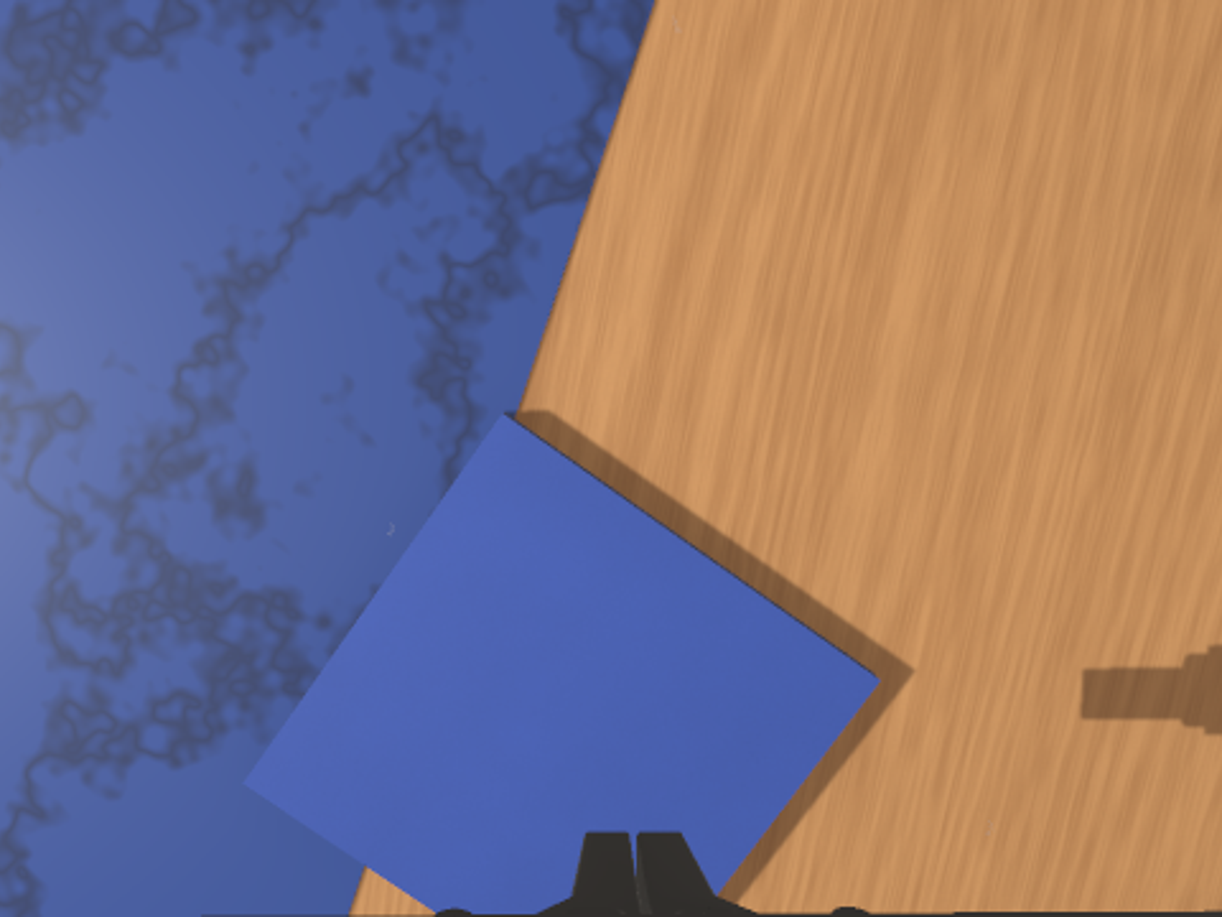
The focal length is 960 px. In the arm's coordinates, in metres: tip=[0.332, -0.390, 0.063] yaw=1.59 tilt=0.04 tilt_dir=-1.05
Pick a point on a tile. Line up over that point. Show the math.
Tile: pixel (553, 696)
Where the gripper would land: (619, 704)
Error right in the image: about -0.013 m
Error up in the image: about 0.001 m
Image right, in the arm's axes = (cos(yaw), sin(yaw)) = (cos(1.59), sin(1.59)) = (-0.019, 1.000)
Image up, in the arm's axes = (-sin(yaw), cos(yaw)) = (-1.000, -0.019)
Move = error right * image right + error up * image up = -0.013 * (-0.019, 1.000) + 0.001 * (-1.000, -0.019) = (-0.001, -0.013) m
New position = tip + move = (0.332, -0.390) + (-0.001, -0.013) = (0.331, -0.403) m
Distance to move = sqrt((-0.001)^2 + (-0.013)^2) = 0.013 m
Already lined up (within 0.02 m)? 0.013 < 0.02, so yes
